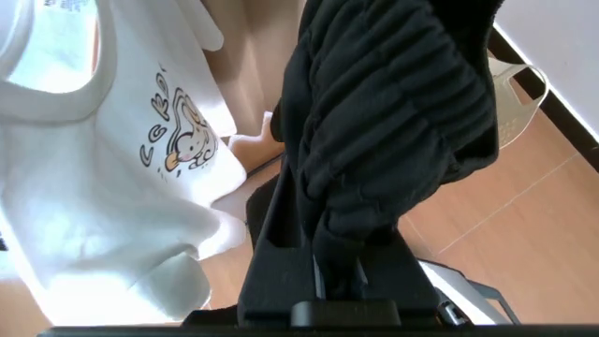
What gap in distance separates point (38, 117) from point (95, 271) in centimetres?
12.2

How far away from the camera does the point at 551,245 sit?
1.193 metres

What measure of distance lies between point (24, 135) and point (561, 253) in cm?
160.0

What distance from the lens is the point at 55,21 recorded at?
0.233 m

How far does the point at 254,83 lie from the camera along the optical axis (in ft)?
3.212

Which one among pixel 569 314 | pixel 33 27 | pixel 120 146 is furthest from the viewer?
pixel 569 314

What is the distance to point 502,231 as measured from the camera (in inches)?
47.53

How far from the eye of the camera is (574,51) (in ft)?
3.712

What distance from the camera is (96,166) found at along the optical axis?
261 mm

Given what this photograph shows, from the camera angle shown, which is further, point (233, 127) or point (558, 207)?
point (558, 207)

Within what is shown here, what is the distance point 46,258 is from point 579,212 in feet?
5.487

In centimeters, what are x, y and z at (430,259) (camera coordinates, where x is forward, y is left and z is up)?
(117.1, -50.9, -34.8)

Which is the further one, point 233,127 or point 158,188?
point 233,127

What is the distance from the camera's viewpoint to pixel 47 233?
20.0 cm

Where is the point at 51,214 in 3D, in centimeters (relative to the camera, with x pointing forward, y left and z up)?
(20.6, 17.0, -3.1)

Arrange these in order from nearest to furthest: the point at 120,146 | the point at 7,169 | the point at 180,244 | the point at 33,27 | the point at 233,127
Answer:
1. the point at 7,169
2. the point at 33,27
3. the point at 120,146
4. the point at 180,244
5. the point at 233,127

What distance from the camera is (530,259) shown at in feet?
3.858

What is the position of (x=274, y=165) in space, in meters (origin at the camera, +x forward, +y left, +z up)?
(1.258, 0.100, 0.019)

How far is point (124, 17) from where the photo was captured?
1.117 feet

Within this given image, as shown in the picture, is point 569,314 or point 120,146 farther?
point 569,314

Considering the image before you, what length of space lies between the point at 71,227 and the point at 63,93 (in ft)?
0.332

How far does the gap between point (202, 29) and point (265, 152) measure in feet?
2.490

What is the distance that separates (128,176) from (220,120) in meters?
0.543
